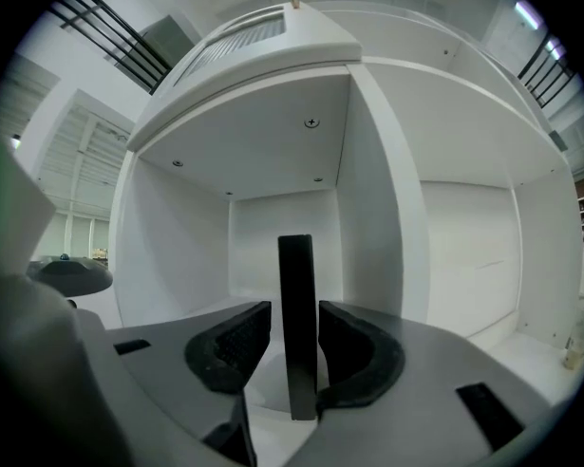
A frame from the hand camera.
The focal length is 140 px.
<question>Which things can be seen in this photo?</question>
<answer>The photo shows a white shelving unit with open compartments, screws, a gripper with black fingertips, a black rectangular object, dark railings or bars, and ceiling lights.</answer>
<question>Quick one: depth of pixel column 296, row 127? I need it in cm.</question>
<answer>12.8 cm</answer>
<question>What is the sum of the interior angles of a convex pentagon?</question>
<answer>The interior angles of a convex pentagon sum to 540 degrees.</answer>
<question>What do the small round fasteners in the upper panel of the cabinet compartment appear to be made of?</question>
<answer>They appear to be made of metal.</answer>
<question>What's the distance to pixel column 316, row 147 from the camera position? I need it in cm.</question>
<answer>16.1 cm</answer>
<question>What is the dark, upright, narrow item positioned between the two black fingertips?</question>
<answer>It is a black rectangular bar or block.</answer>
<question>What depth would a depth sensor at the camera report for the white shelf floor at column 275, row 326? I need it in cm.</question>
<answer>18.4 cm</answer>
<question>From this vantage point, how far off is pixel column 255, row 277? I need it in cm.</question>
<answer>31.3 cm</answer>
